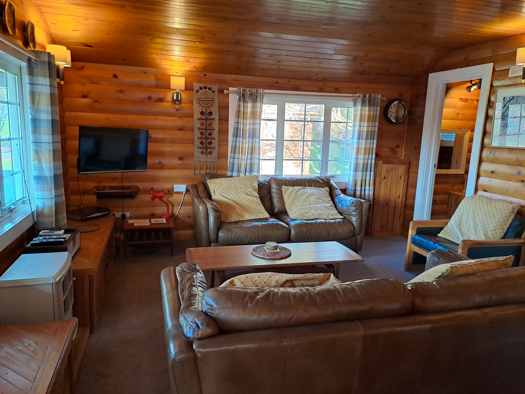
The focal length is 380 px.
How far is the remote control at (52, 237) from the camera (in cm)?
286.5
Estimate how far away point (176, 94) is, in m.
4.090
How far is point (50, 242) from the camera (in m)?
2.682
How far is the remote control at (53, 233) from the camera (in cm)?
301.1
